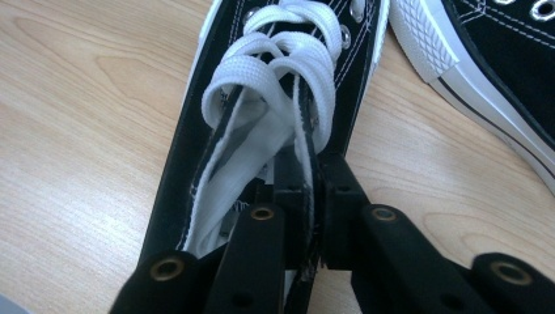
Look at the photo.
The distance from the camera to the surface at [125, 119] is 0.16 m.
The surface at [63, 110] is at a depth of 0.16 m.
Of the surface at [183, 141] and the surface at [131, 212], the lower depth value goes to the surface at [183, 141].
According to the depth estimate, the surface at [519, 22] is 0.12 m from the camera.
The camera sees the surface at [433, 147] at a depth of 0.16 m.
